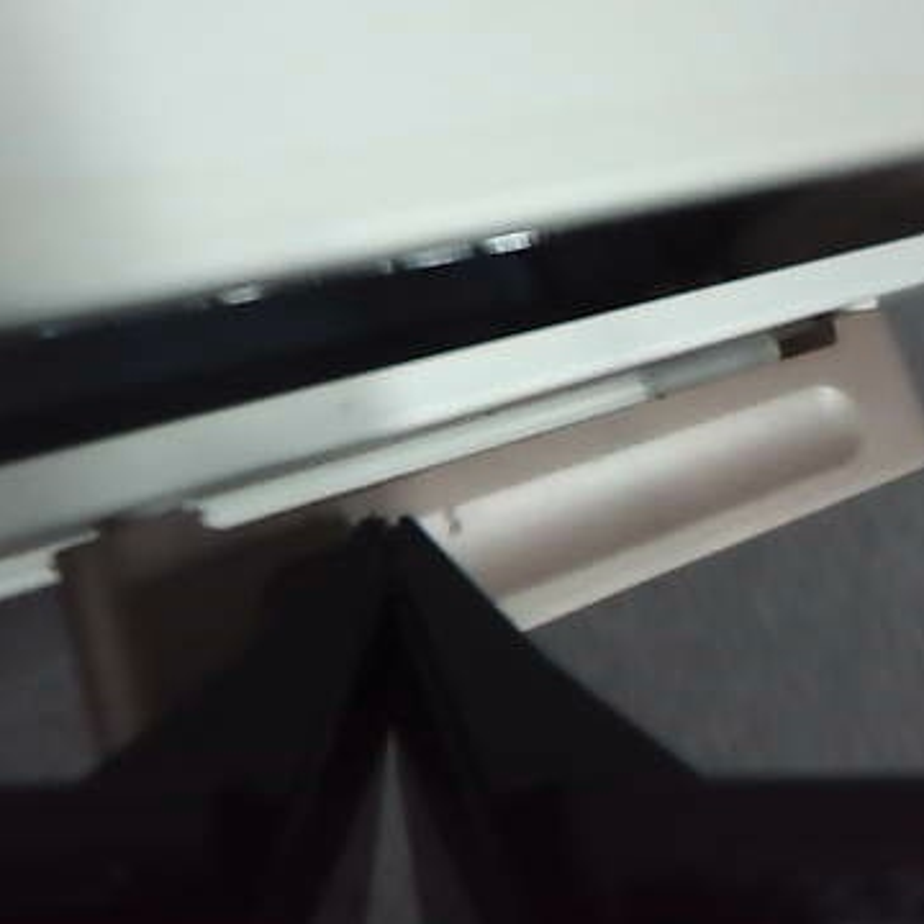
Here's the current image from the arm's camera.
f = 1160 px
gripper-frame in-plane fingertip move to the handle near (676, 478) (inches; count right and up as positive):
[+1.4, +0.1]
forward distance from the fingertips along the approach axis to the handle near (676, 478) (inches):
1.0
